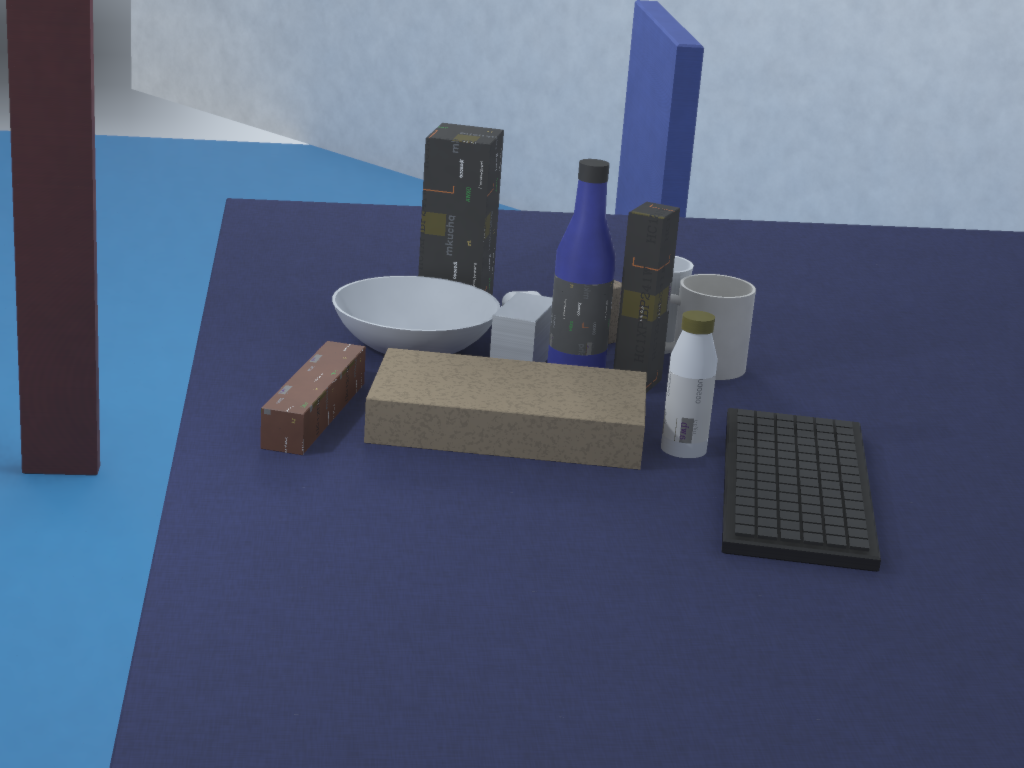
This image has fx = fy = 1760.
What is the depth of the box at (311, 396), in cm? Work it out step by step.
True span ~ 5.6 cm
Endpoints: (290, 378), (335, 416)
Span in pixels = sqrt((335 - 290)**2 + (416 - 378)**2) = 59 px
Distance = focal length * true span / span in pixels = 1760 * 5.6 / 59 = 167.1 cm
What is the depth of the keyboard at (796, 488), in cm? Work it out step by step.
True span ~ 13.0 cm
Endpoints: (724, 481), (871, 497)
Span in pixels = sqrt((871 - 724)**2 + (497 - 481)**2) = 148 px
Distance = focal length * true span / span in pixels = 1760 * 13.0 / 148 = 154.6 cm
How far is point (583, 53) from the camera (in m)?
5.333
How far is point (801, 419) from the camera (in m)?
1.716
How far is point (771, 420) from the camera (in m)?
1.708
